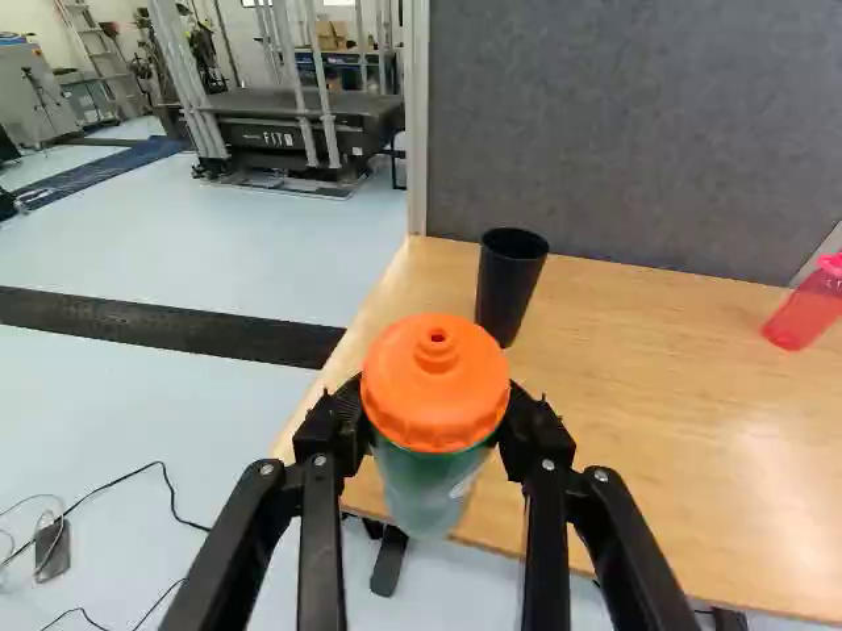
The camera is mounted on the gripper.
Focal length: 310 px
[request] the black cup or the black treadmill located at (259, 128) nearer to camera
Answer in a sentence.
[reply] The black cup is nearer the lens.
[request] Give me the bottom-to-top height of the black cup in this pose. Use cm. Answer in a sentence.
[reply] Its top is 17cm up.
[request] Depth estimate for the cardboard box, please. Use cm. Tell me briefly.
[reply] About 417cm.
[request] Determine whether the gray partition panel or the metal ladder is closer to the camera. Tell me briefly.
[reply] Closer: the gray partition panel
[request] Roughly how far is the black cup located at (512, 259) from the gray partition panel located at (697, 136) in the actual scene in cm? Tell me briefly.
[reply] Around 48cm.
